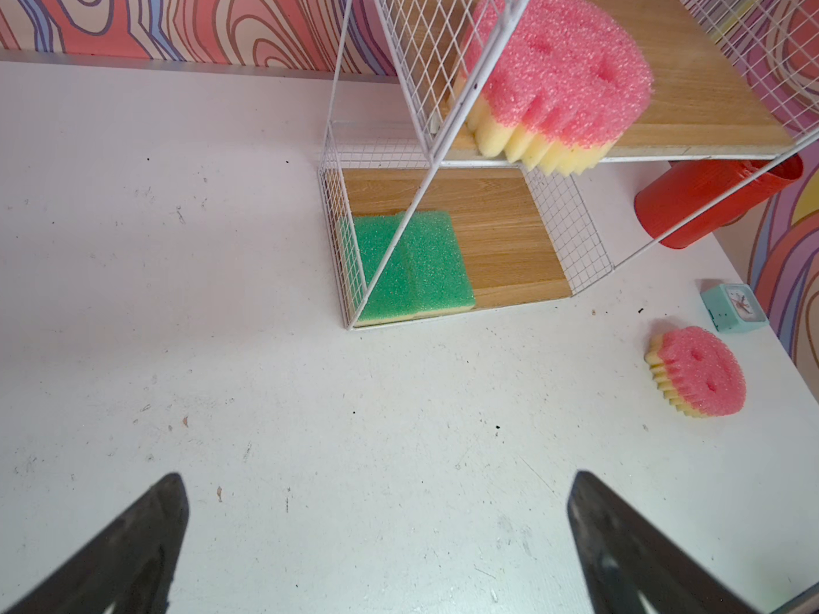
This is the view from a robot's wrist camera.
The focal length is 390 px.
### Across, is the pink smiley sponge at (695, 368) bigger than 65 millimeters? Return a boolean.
True

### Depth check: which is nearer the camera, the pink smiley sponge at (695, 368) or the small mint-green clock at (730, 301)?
pink smiley sponge

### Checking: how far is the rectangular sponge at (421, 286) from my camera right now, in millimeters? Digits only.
415

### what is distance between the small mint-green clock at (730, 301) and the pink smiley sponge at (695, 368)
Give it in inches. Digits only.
6

